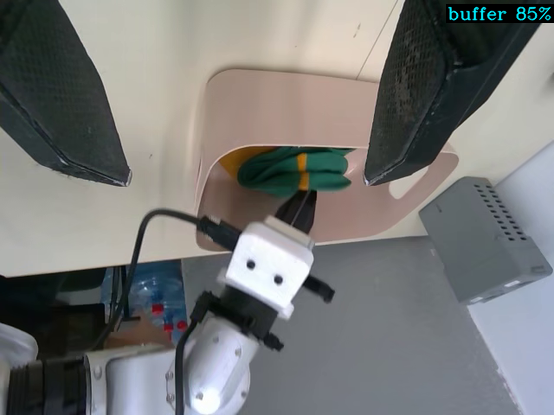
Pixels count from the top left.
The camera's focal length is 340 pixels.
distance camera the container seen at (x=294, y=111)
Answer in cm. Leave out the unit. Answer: 26.7
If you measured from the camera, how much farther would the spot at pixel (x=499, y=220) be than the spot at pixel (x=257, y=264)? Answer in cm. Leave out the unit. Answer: 32.6
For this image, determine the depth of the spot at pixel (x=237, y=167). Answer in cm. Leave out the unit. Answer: 37.8
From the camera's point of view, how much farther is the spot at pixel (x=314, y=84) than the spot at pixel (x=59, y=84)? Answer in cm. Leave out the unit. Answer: 22.9
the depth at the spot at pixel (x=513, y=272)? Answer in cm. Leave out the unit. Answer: 49.9
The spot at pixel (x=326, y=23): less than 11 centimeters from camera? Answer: no
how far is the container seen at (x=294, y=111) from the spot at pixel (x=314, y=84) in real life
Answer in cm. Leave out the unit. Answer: 4.9
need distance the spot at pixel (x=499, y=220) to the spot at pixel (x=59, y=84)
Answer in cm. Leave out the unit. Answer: 61.4
